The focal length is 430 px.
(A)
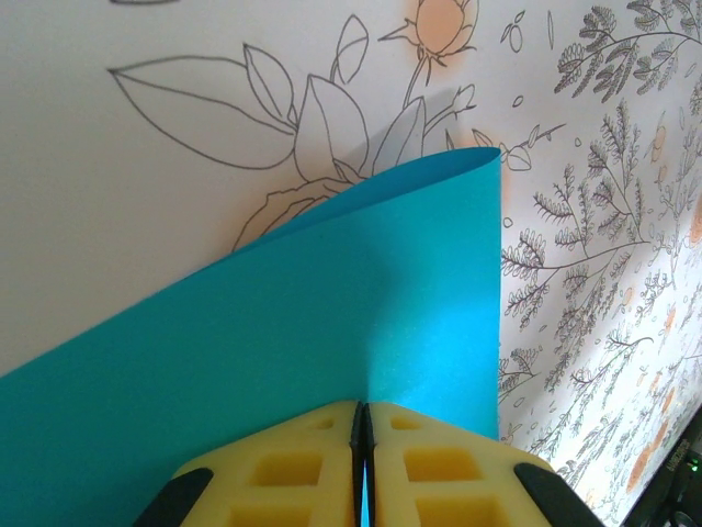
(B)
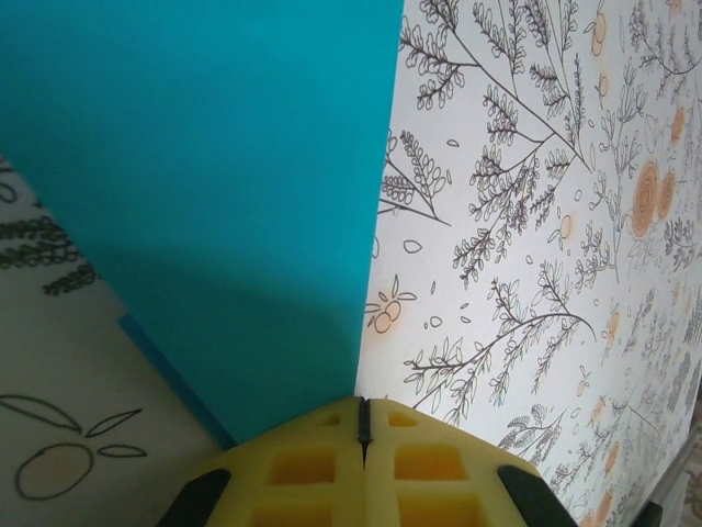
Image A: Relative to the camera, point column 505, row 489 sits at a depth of 5.7 cm.
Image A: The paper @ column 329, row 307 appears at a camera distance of 7.8 cm.
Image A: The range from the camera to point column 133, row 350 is 5.9 cm.
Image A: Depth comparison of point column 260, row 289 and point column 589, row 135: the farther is point column 589, row 135.
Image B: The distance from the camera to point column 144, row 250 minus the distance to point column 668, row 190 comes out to -18.7 cm.
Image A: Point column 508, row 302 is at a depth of 12.4 cm.
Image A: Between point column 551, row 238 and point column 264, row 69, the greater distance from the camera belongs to point column 551, row 238.
